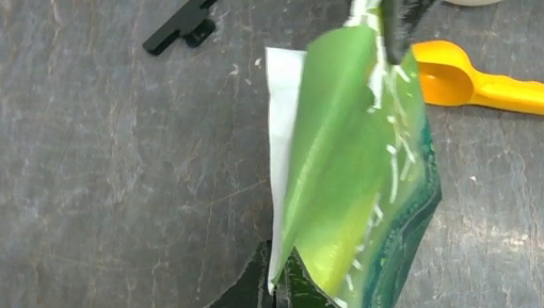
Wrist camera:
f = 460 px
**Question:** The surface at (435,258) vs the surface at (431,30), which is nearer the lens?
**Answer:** the surface at (435,258)

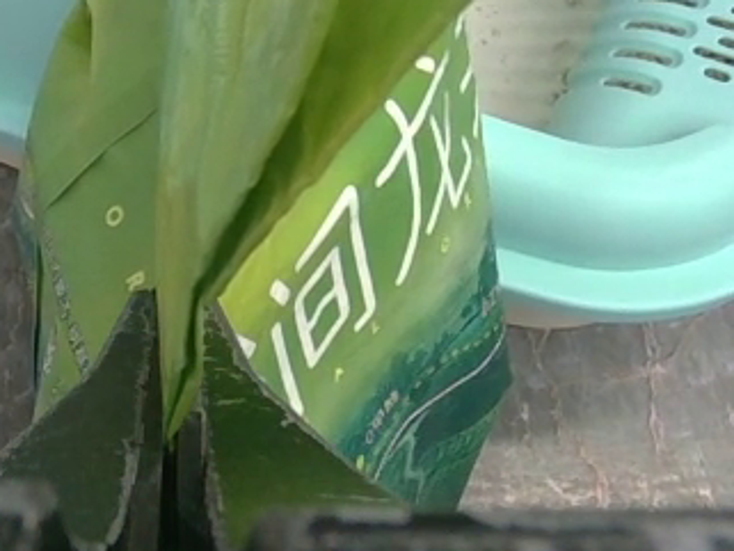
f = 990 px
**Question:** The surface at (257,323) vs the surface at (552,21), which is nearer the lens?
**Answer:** the surface at (257,323)

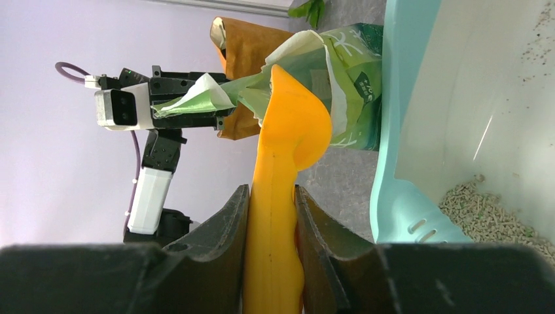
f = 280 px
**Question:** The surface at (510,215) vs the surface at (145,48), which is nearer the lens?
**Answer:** the surface at (510,215)

